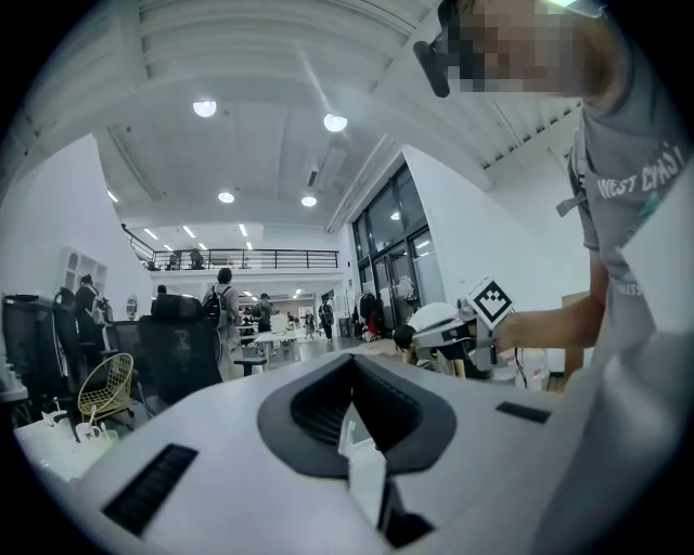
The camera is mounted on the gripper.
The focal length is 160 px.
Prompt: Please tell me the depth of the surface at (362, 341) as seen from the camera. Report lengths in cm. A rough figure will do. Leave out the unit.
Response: 444

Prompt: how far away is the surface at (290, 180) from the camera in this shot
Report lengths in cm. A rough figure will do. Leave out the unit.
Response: 470

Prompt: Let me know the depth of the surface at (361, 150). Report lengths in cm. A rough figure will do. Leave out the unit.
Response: 389

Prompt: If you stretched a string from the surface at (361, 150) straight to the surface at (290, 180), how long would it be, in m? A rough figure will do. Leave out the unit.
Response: 2.44

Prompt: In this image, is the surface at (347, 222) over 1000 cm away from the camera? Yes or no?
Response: no

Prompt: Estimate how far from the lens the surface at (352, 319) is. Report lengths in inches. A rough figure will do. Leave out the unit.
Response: 206

